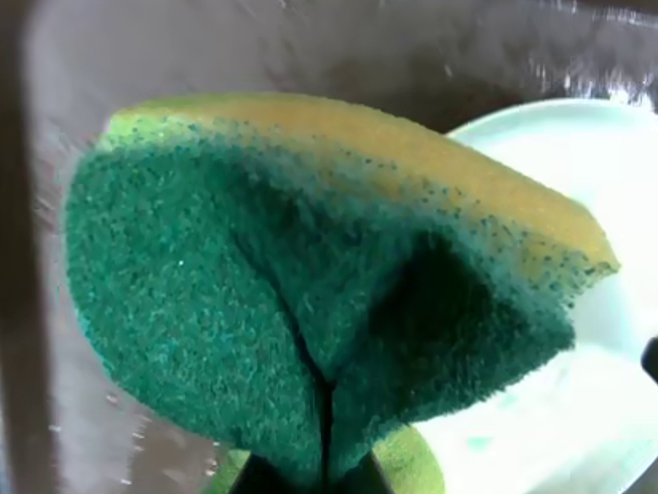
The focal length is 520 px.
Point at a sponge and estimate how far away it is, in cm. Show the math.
Pixel: (299, 283)
Edge pixels: (141, 106), (470, 404)
Span in pixels = √((470 - 141)² + (404 - 106)²) = 444 px
Actual span ≈ 6.0 cm
Distance from the camera = focal length · actual span / span in pixels = 520 · 6.0 / 444 = 7.0 cm
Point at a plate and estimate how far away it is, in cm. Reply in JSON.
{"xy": [650, 267], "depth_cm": 20.1}
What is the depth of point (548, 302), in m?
0.063
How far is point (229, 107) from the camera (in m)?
0.071
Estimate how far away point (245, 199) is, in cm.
6.8
